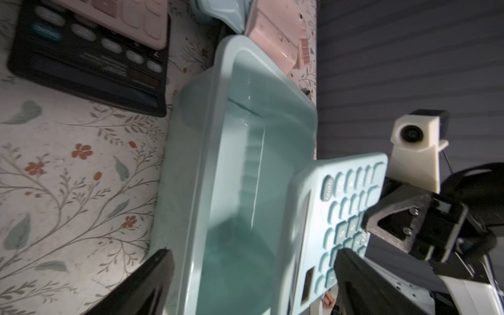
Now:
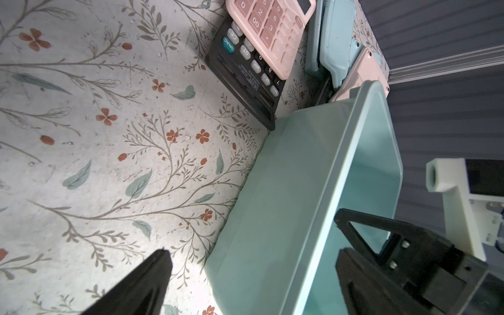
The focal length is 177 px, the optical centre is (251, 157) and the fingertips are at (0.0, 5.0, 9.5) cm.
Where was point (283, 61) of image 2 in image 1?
[147, 27]
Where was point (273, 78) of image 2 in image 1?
[147, 51]
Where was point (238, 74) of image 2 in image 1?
[86, 66]
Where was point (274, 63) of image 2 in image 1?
[135, 34]
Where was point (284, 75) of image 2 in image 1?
[156, 44]
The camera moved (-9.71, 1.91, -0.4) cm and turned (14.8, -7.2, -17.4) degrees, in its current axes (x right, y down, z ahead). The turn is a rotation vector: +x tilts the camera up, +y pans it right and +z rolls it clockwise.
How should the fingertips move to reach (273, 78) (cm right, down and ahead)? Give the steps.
Match in image 1: (147, 51)
Lens distortion: small
With the camera's turn undone = (147, 51) rotated by (-14.8, 7.2, 17.4) degrees = (208, 91)
Parallax in x = 208 − 273 = -65 px
Pixels from centre = 208 − 251 = -43 px
Depth = (focal length × move right − pixels from centre × move ahead) ÷ parallax = (177 × (-9.71) − (-43) × (-0.4)) ÷ (-65) = (-1718.67 − 17.2) ÷ (-65) = -1735.87 ÷ (-65) = 26.7 cm
Right of the camera ≈ 3.4 cm
Down from the camera ≈ -11.1 cm
Offset = (right, down, depth) − fingertips = (3.4, -11.1, 26.7) − (0.0, 5.0, 9.5) = (3.4, -16.1, 17.2) cm
Is that point where the fingertips would close? no
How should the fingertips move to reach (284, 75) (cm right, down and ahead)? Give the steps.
Match in image 1: (156, 44)
Lens distortion: small
With the camera's turn undone = (156, 44) rotated by (-14.8, 7.2, 17.4) degrees = (217, 88)
Parallax in x = 217 − 284 = -67 px
Pixels from centre = 217 − 251 = -34 px
Depth = (focal length × move right − pixels from centre × move ahead) ÷ parallax = (177 × (-9.71) − (-34) × (-0.4)) ÷ (-67) = (-1718.67 − 13.6) ÷ (-67) = -1732.27 ÷ (-67) = 25.9 cm
Right of the camera ≈ 4.8 cm
Down from the camera ≈ -11.2 cm
Offset = (right, down, depth) − fingertips = (4.8, -11.2, 25.9) − (0.0, 5.0, 9.5) = (4.8, -16.2, 16.4) cm
Is that point where the fingertips would close? no
